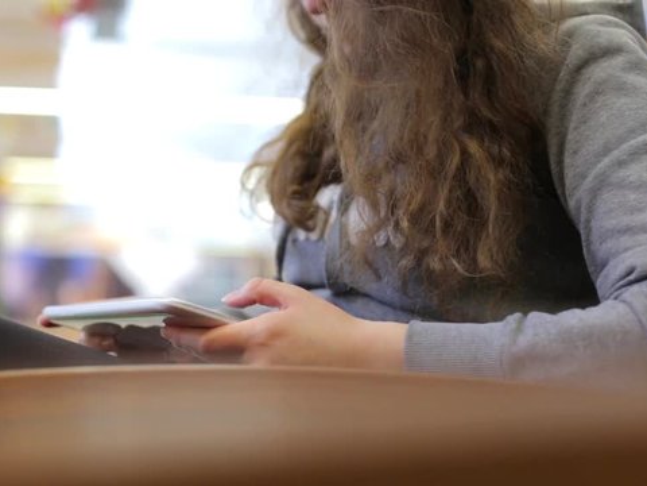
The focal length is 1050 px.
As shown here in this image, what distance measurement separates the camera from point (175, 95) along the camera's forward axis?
5.52 meters

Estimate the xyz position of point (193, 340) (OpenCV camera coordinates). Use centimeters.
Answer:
(-9, 7, 76)

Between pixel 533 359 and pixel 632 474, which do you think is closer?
pixel 632 474

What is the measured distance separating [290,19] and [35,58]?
472 cm

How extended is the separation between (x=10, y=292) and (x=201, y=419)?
5043mm

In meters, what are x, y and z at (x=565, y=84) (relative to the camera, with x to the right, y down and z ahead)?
(0.20, -0.13, 0.88)

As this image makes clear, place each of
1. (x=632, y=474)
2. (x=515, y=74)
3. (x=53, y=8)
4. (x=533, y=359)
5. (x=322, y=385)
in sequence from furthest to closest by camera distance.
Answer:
(x=53, y=8) > (x=515, y=74) > (x=533, y=359) > (x=322, y=385) > (x=632, y=474)

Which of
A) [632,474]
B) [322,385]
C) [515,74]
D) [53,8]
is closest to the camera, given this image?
[632,474]

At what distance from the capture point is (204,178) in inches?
243

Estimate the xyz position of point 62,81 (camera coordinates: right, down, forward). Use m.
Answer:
(-1.43, -0.88, 5.73)

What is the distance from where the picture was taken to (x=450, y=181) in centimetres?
90

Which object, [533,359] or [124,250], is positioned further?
[124,250]

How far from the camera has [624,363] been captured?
0.66 m

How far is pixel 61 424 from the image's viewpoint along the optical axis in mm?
235

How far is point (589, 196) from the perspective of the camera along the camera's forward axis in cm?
80

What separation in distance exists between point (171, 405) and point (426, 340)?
17.7 inches

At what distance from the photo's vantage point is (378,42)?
3.00ft

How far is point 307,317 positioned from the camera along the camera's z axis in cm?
73

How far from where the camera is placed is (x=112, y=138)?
18.4ft

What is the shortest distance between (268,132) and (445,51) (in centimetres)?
69

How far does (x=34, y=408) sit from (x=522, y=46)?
70 centimetres

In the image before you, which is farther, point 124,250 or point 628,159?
point 124,250

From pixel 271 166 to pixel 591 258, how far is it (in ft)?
1.76
